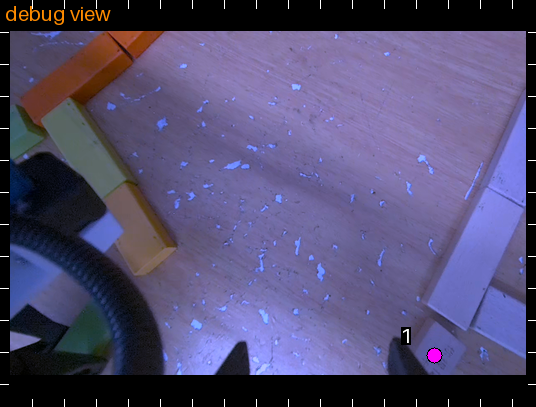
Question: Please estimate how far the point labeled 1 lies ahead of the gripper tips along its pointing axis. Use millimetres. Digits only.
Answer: 56

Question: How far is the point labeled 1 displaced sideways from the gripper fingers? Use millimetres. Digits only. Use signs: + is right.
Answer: 78

